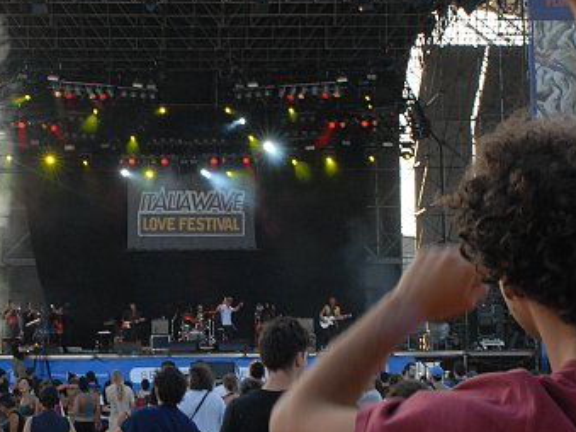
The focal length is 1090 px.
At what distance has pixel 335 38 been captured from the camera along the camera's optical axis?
74.8 feet

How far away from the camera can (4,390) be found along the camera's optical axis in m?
14.2

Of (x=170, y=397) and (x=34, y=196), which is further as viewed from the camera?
(x=34, y=196)

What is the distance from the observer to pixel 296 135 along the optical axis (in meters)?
24.9

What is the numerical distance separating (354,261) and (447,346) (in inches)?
165

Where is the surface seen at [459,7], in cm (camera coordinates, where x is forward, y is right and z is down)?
(2174, 337, -410)

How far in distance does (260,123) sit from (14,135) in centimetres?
557

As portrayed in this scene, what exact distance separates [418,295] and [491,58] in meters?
22.5

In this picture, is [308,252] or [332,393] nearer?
[332,393]

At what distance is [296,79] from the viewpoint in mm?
24415

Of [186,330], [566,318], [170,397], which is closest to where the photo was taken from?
[566,318]

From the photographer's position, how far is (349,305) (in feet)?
82.4

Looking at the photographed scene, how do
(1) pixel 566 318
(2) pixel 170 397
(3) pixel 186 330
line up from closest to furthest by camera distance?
(1) pixel 566 318
(2) pixel 170 397
(3) pixel 186 330

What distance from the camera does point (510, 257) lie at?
1.18 m

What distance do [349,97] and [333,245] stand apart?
363 cm

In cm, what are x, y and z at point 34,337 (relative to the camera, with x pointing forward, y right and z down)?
(2173, -513, 247)

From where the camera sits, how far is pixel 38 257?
82.5 feet

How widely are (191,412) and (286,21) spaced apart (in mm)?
15812

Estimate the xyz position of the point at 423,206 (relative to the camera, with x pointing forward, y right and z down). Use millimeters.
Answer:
(25565, 3148, -216)

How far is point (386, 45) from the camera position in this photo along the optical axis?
2332cm

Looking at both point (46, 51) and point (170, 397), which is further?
point (46, 51)

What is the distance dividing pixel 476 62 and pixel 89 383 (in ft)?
39.7

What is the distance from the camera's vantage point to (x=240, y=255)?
25.4 metres
